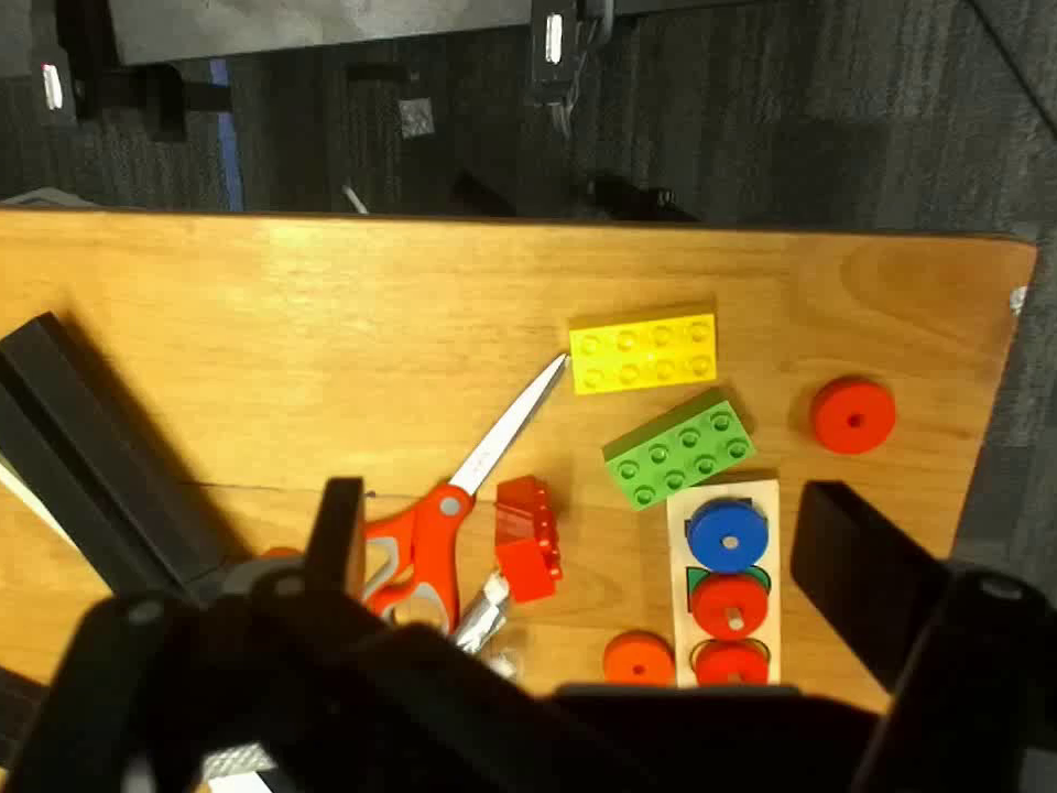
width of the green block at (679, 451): 3.7 centimetres
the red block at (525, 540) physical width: 2.9 centimetres
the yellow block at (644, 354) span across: 3.4 centimetres
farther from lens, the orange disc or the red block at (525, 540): the orange disc
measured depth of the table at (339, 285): 39.9 centimetres
